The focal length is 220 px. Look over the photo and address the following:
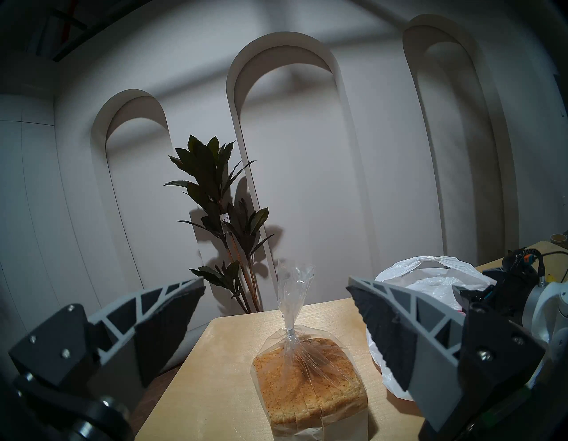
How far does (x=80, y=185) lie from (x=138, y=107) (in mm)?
853

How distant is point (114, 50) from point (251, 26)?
1223 mm

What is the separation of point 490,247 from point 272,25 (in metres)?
2.53

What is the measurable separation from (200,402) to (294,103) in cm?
175.7

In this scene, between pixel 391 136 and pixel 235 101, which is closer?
pixel 391 136

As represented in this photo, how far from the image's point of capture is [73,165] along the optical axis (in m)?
1.60

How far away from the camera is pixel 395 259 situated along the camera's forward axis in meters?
1.51

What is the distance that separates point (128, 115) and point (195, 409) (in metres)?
2.17

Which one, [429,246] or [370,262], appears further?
[370,262]

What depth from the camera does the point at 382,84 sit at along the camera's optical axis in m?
1.34

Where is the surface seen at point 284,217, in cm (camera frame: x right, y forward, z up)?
(3.7, 172.5, 1.1)

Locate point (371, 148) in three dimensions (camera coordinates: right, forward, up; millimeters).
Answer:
(619, 1413, 477)

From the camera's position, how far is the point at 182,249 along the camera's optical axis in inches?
71.20

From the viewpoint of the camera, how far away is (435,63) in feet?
4.71

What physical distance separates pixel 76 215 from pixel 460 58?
3643 millimetres

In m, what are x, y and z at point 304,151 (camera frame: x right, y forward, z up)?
(0.187, 1.635, 0.522)

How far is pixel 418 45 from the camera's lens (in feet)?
4.68

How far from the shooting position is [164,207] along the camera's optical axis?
1.77m

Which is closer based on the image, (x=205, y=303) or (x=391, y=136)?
(x=391, y=136)

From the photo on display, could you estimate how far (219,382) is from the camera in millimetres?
418

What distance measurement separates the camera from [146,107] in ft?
5.45
